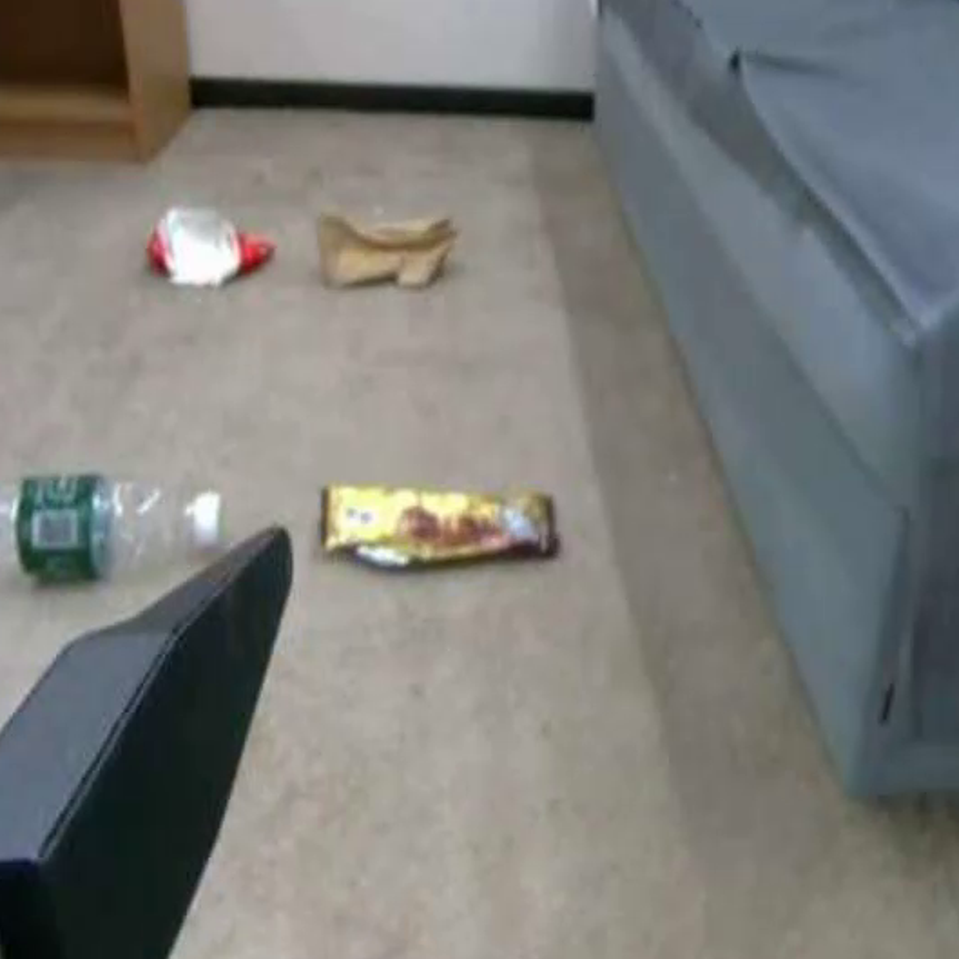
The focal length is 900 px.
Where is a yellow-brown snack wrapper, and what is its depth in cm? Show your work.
Location: (439, 526)
Endpoints: (321, 526), (555, 526)
Apparent size = 555 - 321 = 234 px
True size ~ 20.0 cm
Distance = focal length * true size / apparent size = 900 * 20.0 / 234 = 76.9 cm
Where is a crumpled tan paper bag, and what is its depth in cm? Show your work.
Location: (385, 251)
Endpoints: (319, 251), (450, 251)
Apparent size = 450 - 319 = 131 px
True size ~ 17.1 cm
Distance = focal length * true size / apparent size = 900 * 17.1 / 131 = 117.5 cm
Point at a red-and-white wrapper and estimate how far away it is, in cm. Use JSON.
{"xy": [200, 245], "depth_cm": 116.5}
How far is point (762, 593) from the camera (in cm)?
75.6
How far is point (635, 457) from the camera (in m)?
0.91
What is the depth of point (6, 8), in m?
1.67
